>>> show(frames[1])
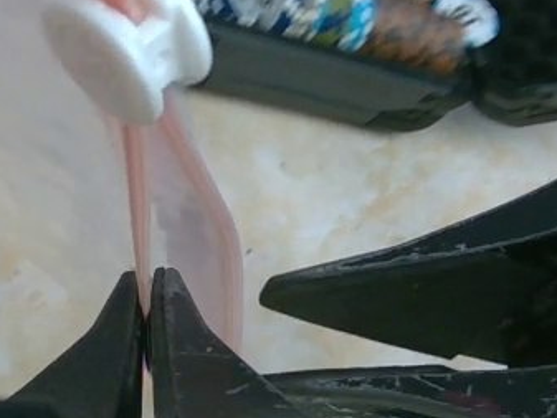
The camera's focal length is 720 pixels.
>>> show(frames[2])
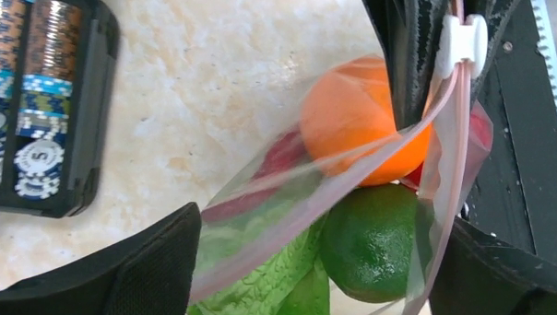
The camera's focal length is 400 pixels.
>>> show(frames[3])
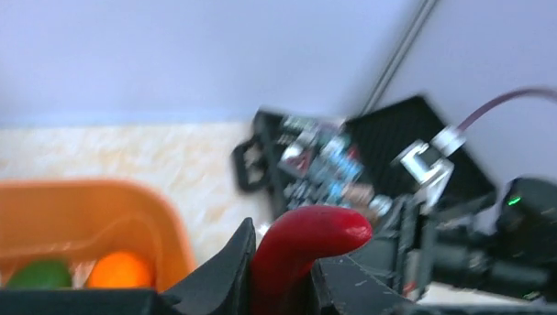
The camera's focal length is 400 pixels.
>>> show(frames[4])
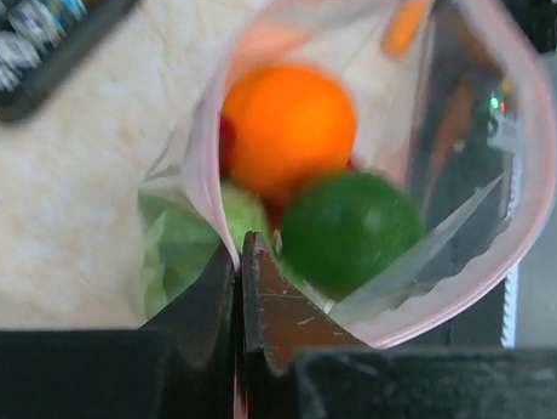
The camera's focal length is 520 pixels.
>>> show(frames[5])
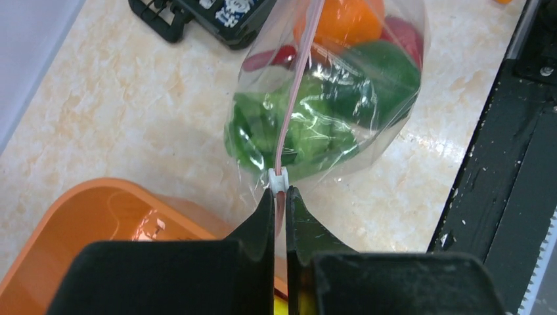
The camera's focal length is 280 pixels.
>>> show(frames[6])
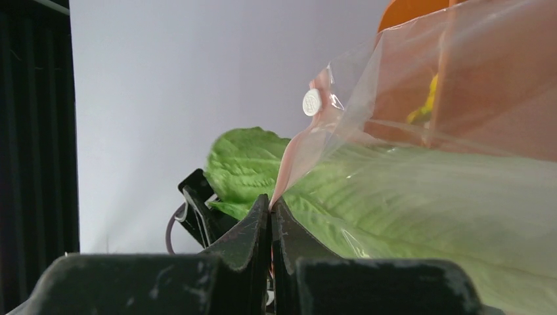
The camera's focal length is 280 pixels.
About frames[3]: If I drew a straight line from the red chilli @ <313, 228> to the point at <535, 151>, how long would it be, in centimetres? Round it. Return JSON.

{"estimate_cm": 89}

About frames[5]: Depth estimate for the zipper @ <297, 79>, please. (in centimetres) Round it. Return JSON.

{"estimate_cm": 15}

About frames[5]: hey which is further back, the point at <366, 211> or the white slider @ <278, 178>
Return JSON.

{"estimate": "point at <366, 211>"}

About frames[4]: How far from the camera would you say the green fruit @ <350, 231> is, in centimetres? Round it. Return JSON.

{"estimate_cm": 21}

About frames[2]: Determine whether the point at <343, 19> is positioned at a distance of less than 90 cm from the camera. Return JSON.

{"estimate": true}

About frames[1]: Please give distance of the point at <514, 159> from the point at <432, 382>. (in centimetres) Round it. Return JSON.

{"estimate_cm": 39}

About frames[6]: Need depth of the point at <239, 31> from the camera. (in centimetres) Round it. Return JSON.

{"estimate_cm": 73}

